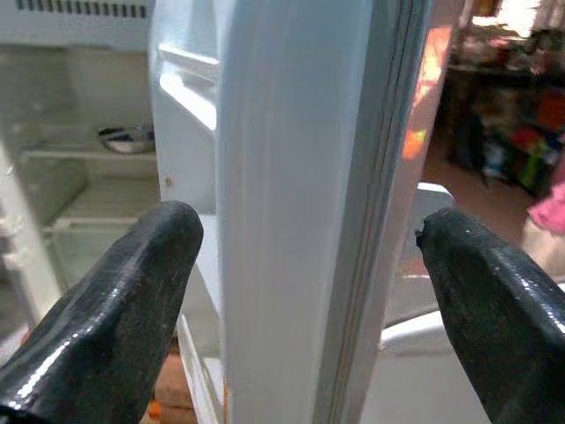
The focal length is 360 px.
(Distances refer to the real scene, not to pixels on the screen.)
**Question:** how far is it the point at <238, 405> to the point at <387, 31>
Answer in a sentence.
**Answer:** Measured in 3D, the distance from the point at <238, 405> to the point at <387, 31> is 27.6cm.

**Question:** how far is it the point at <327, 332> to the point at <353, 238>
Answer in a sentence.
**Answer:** Measured in 3D, the distance from the point at <327, 332> to the point at <353, 238> is 7.4cm.

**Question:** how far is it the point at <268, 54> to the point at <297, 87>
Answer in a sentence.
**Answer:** Measured in 3D, the distance from the point at <268, 54> to the point at <297, 87> is 2.0cm.

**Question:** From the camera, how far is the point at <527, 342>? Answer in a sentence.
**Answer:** The point at <527, 342> is at a depth of 6.0cm.

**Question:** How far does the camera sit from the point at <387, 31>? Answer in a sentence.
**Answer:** The point at <387, 31> has a depth from the camera of 15.4cm.

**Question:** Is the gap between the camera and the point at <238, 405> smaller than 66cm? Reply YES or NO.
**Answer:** YES

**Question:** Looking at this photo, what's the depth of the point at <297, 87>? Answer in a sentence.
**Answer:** Looking through the camera, the point at <297, 87> is about 17.0cm away.

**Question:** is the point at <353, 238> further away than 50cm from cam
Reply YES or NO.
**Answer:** NO

